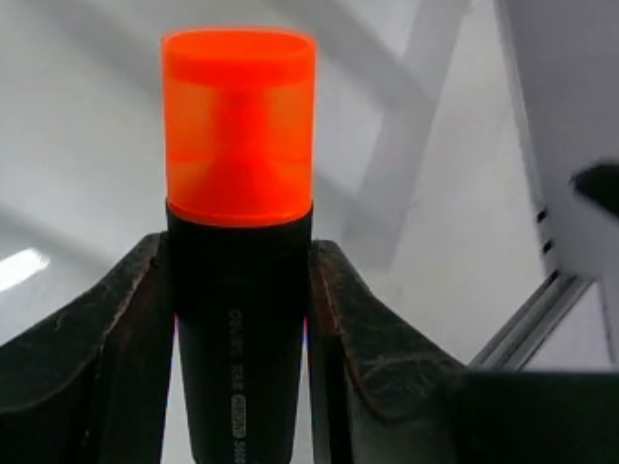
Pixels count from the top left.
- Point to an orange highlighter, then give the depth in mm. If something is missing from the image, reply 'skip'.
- column 237, row 141, 115 millimetres
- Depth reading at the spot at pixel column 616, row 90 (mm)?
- 565 millimetres.
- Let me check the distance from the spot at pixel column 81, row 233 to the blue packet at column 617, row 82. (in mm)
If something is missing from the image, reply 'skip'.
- skip
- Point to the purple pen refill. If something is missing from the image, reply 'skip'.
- skip
